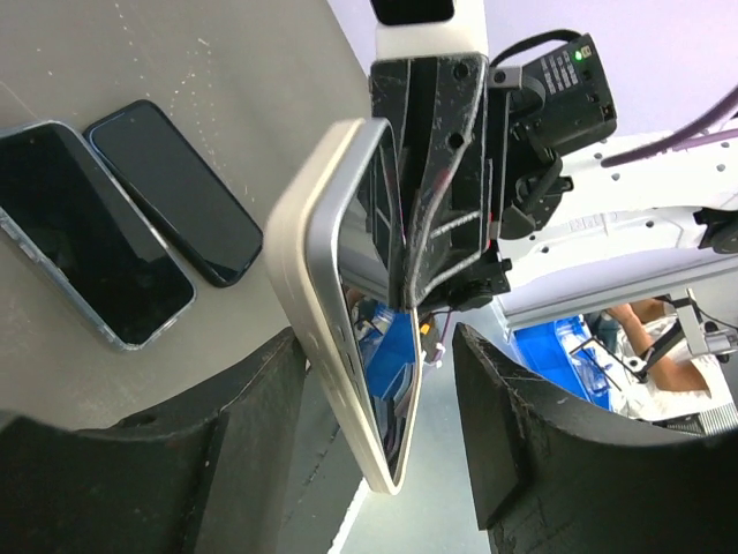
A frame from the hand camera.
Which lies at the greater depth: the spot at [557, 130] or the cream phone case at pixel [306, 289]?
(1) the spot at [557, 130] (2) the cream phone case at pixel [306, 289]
1
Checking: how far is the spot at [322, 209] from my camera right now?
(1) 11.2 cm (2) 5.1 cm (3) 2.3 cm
1
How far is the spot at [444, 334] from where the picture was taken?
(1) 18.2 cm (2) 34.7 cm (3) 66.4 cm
3
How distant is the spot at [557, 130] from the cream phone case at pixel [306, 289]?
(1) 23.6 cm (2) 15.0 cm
1
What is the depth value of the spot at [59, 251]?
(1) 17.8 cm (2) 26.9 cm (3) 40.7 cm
2
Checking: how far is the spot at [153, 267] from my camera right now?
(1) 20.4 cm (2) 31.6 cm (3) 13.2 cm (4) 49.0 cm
2
